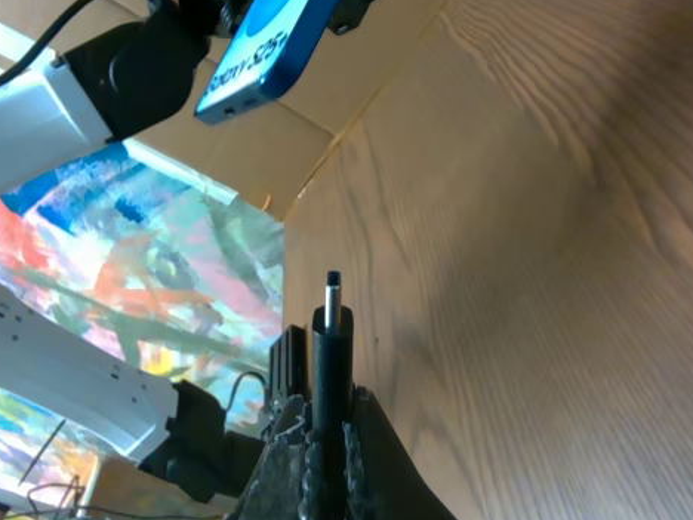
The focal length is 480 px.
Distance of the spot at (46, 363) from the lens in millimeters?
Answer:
371
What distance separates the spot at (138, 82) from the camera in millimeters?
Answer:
269
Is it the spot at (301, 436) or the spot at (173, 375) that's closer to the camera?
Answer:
spot at (301, 436)
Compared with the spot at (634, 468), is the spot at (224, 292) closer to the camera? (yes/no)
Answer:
no
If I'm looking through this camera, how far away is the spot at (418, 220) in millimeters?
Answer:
545
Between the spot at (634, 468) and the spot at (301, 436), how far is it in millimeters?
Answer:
252
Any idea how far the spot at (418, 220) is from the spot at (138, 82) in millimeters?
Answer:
346
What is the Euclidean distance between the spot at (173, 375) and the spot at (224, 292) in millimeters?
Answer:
343
